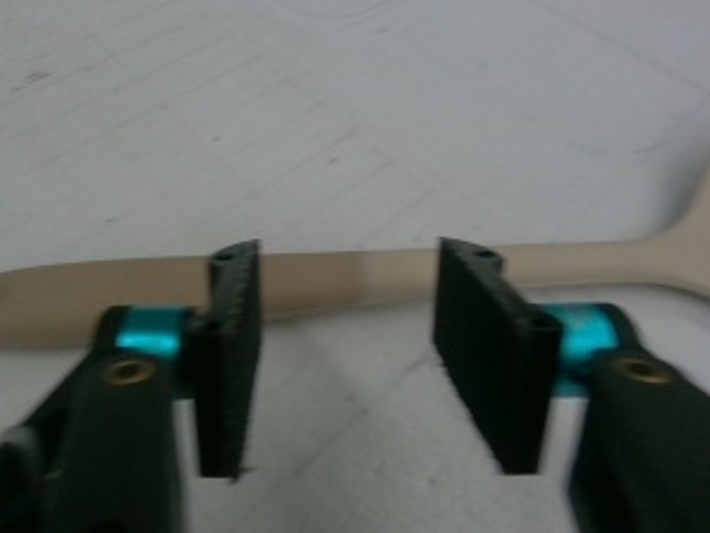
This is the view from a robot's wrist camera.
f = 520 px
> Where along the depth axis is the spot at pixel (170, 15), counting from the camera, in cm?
22.7
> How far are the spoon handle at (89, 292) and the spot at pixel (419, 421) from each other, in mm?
94
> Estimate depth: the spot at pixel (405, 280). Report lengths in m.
0.154
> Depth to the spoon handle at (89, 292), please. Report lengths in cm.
13.1
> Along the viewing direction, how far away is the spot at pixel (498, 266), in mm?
93
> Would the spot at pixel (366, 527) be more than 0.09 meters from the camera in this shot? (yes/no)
yes
